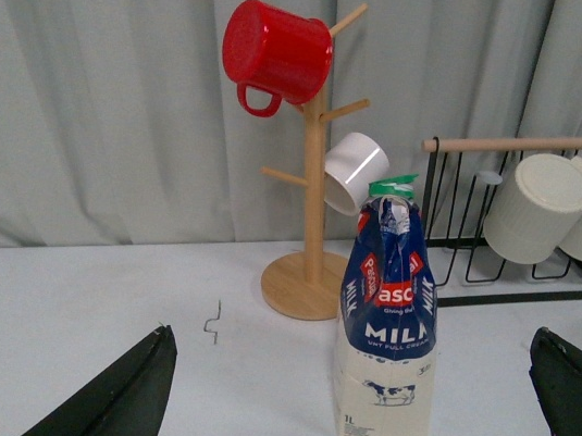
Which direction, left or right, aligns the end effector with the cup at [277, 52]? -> Left
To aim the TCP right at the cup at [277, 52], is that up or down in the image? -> Up
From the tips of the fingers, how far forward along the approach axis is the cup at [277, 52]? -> 0.284 m
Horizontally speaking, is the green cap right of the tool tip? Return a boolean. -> True
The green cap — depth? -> 0.283 m
